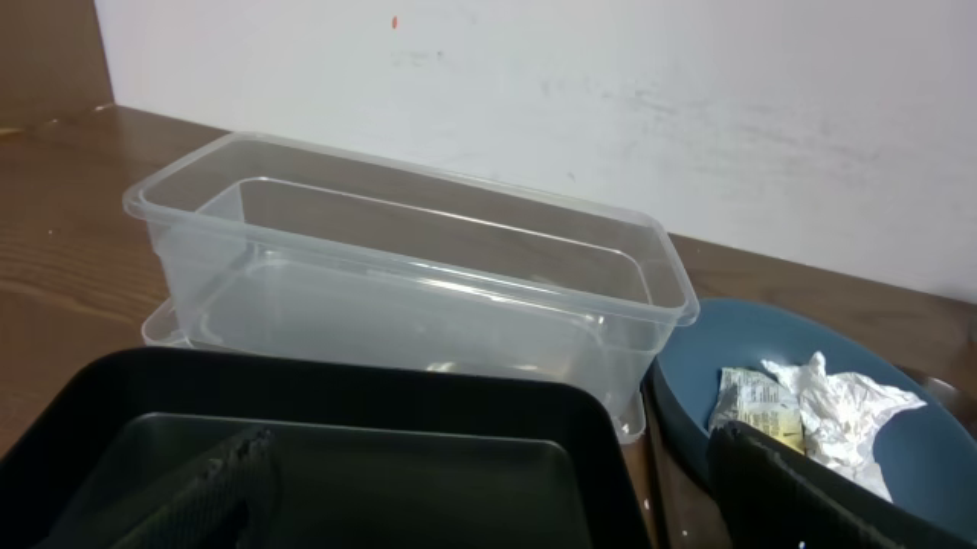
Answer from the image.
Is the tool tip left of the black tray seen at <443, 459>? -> No.
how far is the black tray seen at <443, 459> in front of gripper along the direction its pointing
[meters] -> ~0.134 meters.
